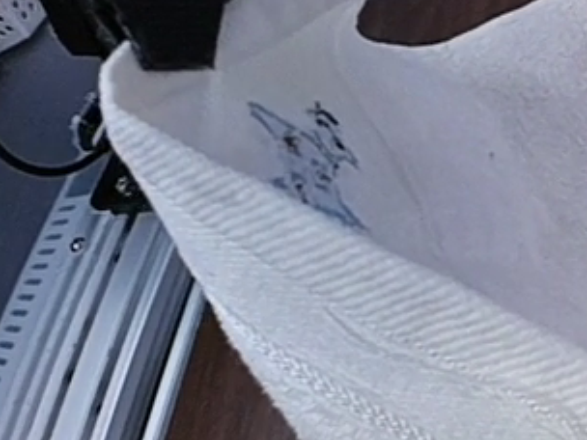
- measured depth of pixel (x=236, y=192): 11cm
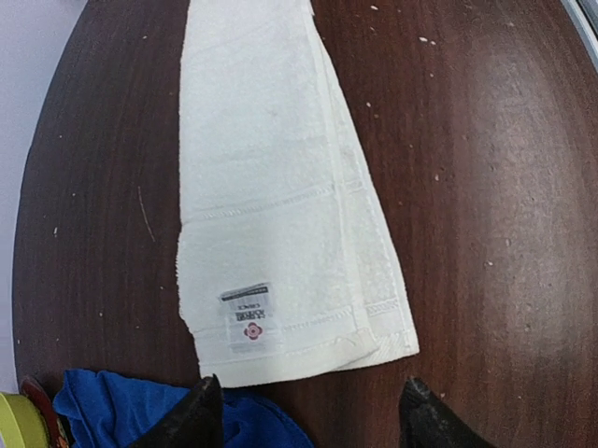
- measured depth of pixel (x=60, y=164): 31cm
